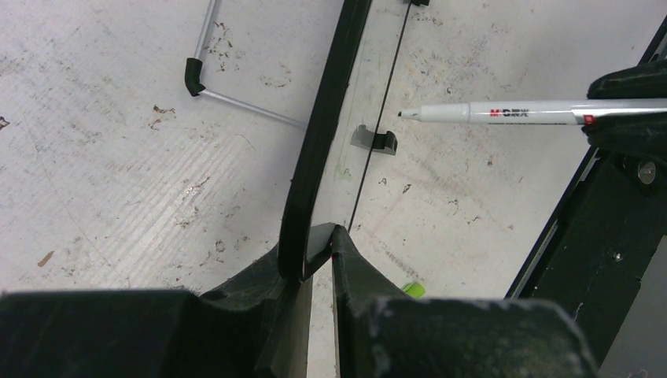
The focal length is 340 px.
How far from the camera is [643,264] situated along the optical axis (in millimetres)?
400

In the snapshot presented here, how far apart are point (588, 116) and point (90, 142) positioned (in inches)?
11.40

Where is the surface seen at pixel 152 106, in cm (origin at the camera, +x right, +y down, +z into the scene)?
(-13.1, -6.3, 24.6)

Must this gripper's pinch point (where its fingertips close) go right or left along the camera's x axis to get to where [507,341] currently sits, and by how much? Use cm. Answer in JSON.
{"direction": "right", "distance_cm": 2.1}

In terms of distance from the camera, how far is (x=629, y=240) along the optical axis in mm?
393

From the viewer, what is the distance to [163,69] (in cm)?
24.8

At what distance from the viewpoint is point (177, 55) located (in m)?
0.251

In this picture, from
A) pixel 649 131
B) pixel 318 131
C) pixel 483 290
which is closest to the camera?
pixel 318 131

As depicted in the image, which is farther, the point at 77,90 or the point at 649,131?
the point at 77,90

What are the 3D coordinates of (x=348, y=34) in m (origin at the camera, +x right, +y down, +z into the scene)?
(0.005, -0.047, 0.101)

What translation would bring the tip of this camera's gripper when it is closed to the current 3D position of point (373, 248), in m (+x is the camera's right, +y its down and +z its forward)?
(0.042, 0.032, 0.151)

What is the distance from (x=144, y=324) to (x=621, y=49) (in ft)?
1.747

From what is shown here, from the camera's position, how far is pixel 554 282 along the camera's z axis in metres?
0.361

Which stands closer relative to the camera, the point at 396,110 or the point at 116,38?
the point at 116,38

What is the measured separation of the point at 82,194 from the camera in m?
0.234

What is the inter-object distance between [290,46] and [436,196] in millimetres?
184

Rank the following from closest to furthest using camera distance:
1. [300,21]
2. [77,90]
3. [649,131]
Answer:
[649,131] < [77,90] < [300,21]

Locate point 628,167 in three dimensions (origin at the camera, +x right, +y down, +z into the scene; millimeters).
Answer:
(340, -30, 386)

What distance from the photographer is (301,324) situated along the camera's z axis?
0.388 feet

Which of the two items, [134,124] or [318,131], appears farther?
[134,124]

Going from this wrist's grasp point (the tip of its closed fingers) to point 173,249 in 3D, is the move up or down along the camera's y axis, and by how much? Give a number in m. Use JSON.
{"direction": "down", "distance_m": 0.025}

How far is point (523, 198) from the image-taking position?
349 mm

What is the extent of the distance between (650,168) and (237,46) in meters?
0.474

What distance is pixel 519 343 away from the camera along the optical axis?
0.031 metres

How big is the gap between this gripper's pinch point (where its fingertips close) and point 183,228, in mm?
149

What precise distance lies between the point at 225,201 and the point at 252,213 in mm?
22

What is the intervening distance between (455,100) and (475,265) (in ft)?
0.529
